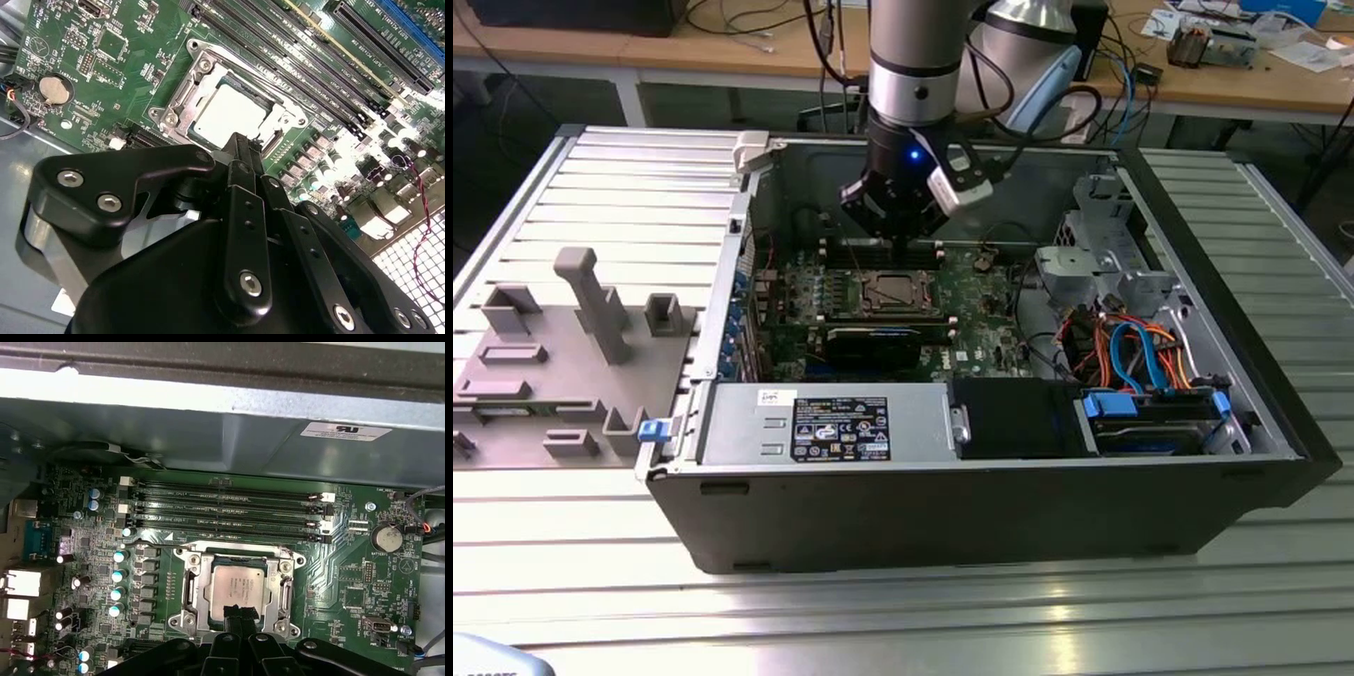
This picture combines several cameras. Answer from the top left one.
camera to the cpu cover @ (205, 72) distance pls
Use millimeters. ~182 mm
When you look at this picture and think about how far things are from the camera, which would you say is nearer, pixel (424, 142) or pixel (133, 13)? pixel (133, 13)
What depth would a depth sensor at the camera report for pixel (205, 260) in millimeters? ~74 mm
nearer the camera? pixel (224, 248) or pixel (432, 149) pixel (224, 248)
Pixel (170, 111) from the cpu cover @ (205, 72), distance in millimeters? ~39 mm
Tell me the distance from the viewpoint to pixel (170, 111). Use millimeters. ~198 mm
Estimate the real-world distance between pixel (133, 13) and pixel (205, 260). Use millimeters. ~162 mm
